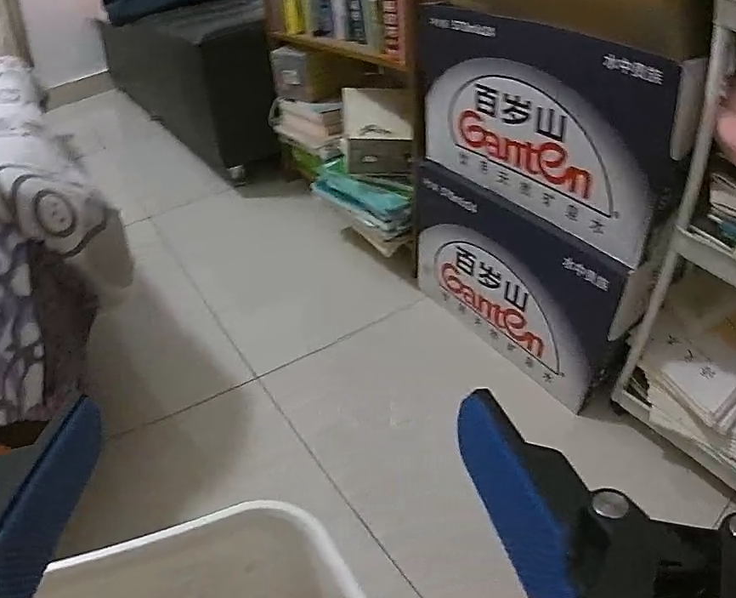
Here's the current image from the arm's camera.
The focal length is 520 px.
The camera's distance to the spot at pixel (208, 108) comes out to 1075 millimetres.
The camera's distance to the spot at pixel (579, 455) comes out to 640 millimetres.
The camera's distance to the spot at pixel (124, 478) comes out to 615 millimetres.
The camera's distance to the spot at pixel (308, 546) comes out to 313 millimetres.
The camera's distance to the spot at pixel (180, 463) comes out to 643 millimetres.
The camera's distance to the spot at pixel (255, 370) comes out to 778 millimetres.
